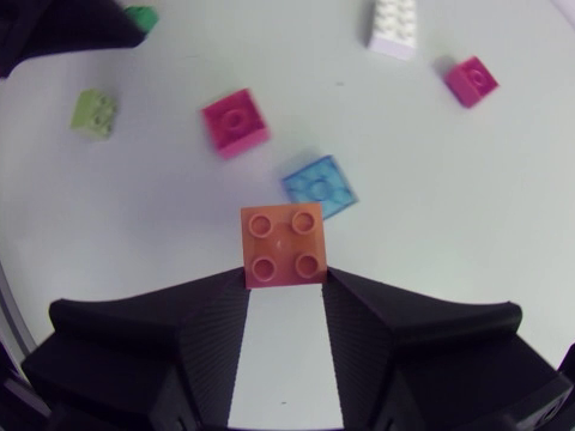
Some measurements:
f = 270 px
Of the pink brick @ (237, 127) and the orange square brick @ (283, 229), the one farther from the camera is the pink brick.
